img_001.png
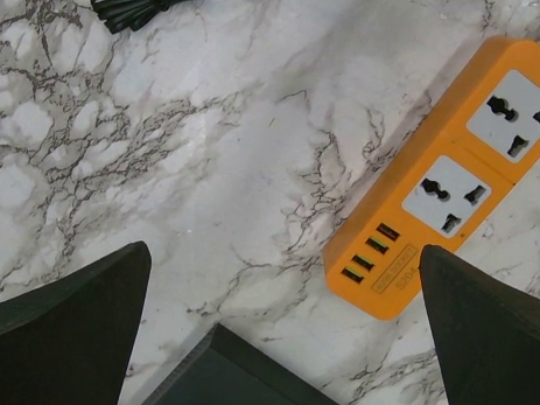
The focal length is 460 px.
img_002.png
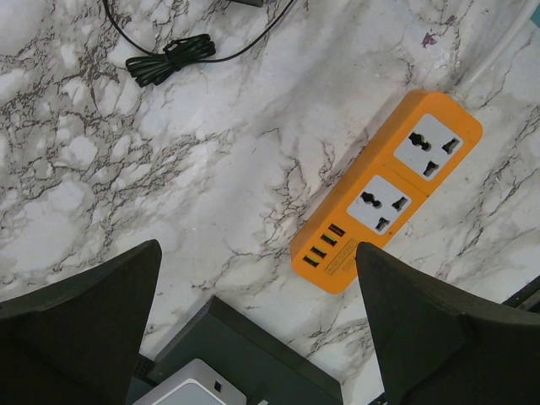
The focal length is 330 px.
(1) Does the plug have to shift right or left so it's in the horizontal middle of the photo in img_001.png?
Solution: left
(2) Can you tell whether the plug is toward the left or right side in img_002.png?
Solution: right
